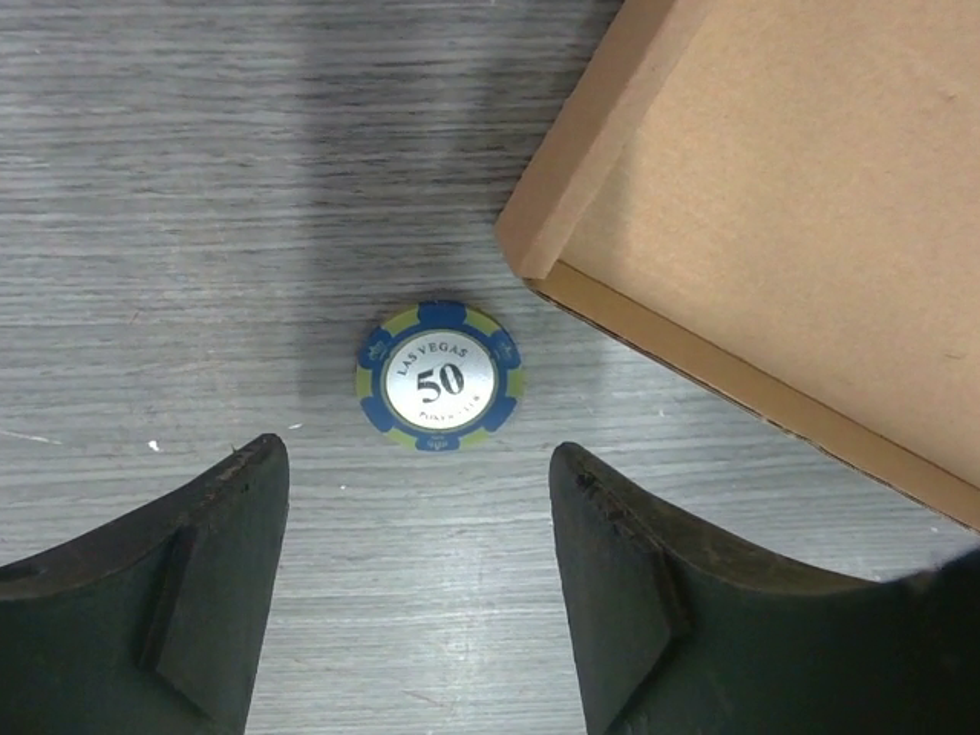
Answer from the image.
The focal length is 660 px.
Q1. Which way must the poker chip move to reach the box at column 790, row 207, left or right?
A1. right

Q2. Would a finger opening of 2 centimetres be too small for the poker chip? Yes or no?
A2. yes

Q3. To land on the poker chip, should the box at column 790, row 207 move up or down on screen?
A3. down

